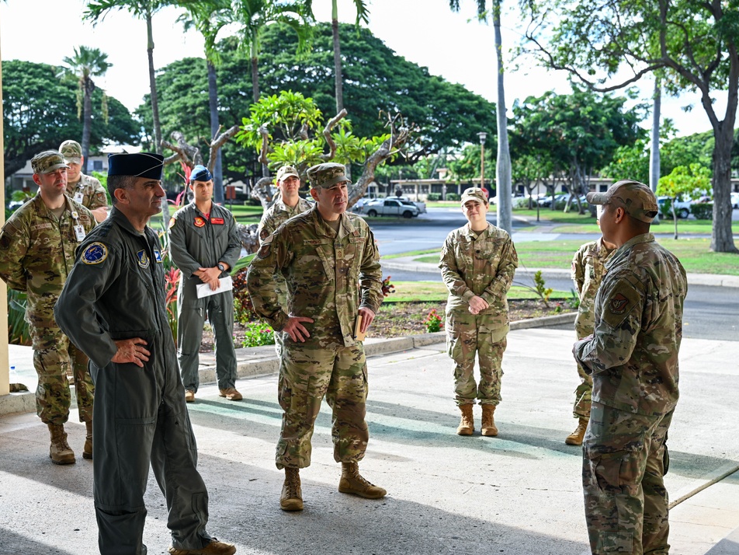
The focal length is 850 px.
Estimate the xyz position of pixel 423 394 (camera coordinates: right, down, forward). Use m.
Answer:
(0.56, 1.20, 8.74)

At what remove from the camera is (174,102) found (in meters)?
47.2

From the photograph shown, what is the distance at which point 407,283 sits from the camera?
19328 mm

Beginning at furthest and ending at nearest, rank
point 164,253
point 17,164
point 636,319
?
point 17,164
point 164,253
point 636,319

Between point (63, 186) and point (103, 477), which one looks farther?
point (63, 186)

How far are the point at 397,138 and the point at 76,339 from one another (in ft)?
39.4

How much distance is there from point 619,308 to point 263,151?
1158 centimetres

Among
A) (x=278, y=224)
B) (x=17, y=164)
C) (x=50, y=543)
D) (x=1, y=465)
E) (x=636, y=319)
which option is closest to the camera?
(x=636, y=319)

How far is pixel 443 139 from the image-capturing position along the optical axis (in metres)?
47.9

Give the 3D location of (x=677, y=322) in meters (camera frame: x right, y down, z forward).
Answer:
(1.42, 0.21, 3.91)

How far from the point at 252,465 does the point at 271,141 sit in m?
12.4

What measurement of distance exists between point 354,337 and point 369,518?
111 centimetres

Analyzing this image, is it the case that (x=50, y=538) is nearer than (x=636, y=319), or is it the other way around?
(x=636, y=319)

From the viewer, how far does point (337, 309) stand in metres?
5.33

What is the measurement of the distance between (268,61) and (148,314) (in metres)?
43.2

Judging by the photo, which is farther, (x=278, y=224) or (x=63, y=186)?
(x=278, y=224)

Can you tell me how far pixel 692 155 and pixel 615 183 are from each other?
69072mm

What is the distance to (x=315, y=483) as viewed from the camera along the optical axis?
587 cm

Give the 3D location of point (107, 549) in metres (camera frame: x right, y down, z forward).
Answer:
(-1.24, 1.29, 4.03)

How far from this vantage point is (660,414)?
152 inches

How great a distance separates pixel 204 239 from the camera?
27.1 feet

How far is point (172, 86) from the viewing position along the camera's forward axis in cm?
4812

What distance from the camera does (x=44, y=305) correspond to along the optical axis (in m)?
6.24
